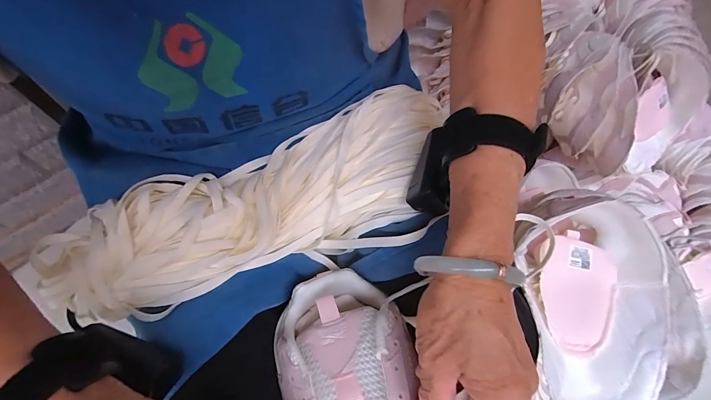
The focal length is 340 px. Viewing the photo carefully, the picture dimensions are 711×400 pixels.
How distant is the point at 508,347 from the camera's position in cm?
18.6

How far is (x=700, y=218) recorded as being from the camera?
0.603 meters

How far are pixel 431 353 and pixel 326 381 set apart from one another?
0.090 m

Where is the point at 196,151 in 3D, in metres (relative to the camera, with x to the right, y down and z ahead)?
(-0.140, -0.042, 0.301)

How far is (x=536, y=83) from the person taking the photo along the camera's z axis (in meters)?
0.229

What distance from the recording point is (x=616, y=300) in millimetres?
378

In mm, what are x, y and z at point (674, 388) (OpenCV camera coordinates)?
(312, 184, 335)

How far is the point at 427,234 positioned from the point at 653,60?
1.858 feet

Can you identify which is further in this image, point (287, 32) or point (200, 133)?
point (200, 133)

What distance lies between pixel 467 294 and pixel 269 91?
201mm

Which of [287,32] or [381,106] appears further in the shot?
[381,106]

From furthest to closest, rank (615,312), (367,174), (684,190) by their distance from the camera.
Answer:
(684,190), (615,312), (367,174)

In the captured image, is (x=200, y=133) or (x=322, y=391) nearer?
(x=322, y=391)

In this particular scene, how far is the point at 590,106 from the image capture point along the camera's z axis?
1.798ft

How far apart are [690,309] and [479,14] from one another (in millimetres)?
359

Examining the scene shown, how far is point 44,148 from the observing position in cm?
56.8

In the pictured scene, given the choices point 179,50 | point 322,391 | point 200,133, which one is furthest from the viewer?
point 200,133

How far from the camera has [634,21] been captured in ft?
2.086

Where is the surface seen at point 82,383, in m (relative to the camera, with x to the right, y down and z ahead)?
(-0.141, 0.095, 0.178)

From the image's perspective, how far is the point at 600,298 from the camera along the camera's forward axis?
381 mm

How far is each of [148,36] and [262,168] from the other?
134 millimetres

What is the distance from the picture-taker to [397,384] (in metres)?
0.235

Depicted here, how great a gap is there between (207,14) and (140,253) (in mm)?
182
